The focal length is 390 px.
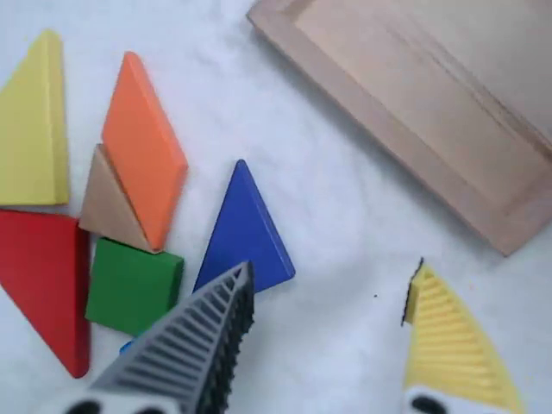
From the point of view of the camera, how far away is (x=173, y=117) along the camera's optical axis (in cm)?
15.3

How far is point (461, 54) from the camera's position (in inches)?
5.06

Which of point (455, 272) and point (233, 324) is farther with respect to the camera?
point (455, 272)

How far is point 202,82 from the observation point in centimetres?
14.9

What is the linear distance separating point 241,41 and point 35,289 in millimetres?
131

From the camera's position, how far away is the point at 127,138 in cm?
14.8

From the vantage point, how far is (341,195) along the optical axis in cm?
14.3

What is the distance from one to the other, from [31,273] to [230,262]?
87mm

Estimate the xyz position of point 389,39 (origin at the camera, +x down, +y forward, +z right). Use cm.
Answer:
(-5.7, 13.3, 3.9)

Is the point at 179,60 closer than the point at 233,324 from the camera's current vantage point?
No

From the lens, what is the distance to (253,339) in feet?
0.511

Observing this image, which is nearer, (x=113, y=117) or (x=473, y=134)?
(x=473, y=134)

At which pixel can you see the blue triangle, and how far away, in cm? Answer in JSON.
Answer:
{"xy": [245, 232], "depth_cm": 14.3}

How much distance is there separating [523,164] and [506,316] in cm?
5.2

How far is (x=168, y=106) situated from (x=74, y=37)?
5.0 centimetres

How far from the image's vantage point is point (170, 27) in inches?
5.90

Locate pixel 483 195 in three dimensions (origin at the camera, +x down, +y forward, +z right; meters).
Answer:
(-0.004, 0.128, 0.068)

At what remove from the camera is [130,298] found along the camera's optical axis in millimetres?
155
